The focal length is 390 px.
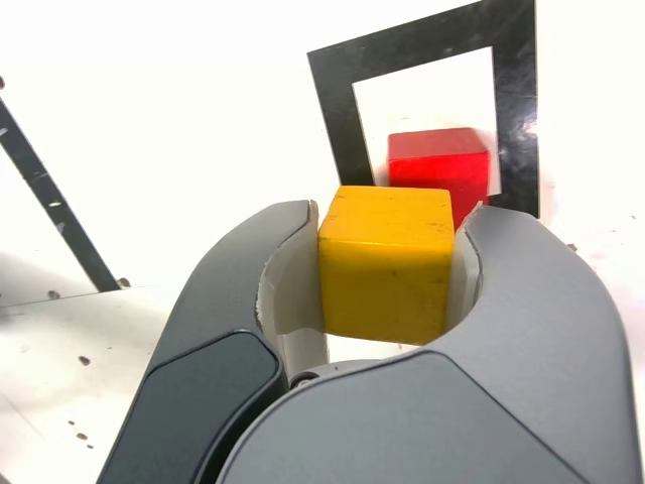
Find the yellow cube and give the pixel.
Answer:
(387, 262)

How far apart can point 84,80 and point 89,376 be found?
24.7 centimetres

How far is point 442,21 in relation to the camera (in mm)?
167

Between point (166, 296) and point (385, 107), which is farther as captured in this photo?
point (166, 296)

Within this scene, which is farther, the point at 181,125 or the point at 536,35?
the point at 181,125

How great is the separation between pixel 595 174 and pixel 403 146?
9.8 centimetres

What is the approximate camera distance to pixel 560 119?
0.587ft

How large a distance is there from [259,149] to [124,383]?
0.245 metres

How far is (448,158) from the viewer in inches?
6.20

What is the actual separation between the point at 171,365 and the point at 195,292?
0.019 metres

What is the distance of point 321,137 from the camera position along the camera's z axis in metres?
0.199

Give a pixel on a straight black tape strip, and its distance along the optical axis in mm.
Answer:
(49, 205), 247 mm

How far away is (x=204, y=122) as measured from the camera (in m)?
0.205

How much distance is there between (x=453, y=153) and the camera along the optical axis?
157 mm

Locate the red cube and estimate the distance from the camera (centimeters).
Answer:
(439, 168), 16.0 centimeters

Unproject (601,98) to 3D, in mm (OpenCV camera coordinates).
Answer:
(124, -64, 172)

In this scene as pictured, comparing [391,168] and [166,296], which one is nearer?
[391,168]

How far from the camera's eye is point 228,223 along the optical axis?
0.767 feet

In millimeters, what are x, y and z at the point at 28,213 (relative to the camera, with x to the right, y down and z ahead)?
(-189, -19, 252)

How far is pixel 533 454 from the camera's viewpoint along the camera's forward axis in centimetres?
4.9
